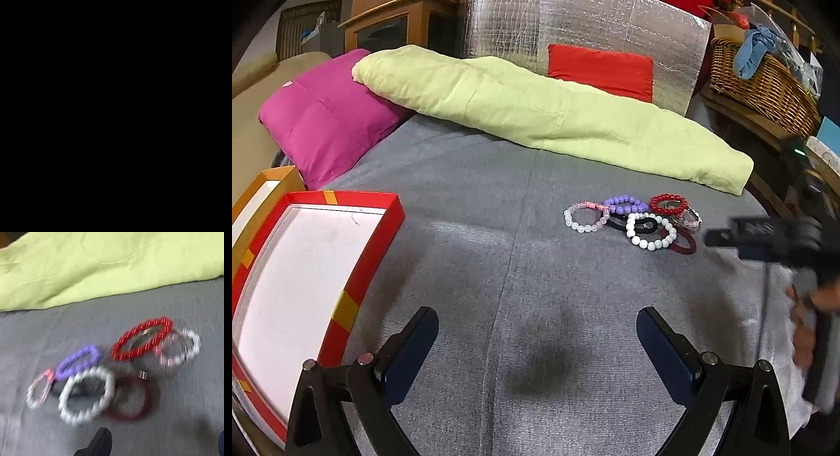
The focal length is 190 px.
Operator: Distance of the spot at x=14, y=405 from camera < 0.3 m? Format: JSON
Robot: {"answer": true}
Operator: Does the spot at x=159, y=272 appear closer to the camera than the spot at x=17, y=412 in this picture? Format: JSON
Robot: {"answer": false}
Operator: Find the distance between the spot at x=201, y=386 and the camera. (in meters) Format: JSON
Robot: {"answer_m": 0.155}
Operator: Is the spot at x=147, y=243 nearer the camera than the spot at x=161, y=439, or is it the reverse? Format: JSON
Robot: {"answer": "spot at x=161, y=439"}
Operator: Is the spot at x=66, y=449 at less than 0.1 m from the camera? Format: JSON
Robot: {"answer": false}
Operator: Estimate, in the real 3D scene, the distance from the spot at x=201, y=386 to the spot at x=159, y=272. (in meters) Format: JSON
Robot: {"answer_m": 0.184}
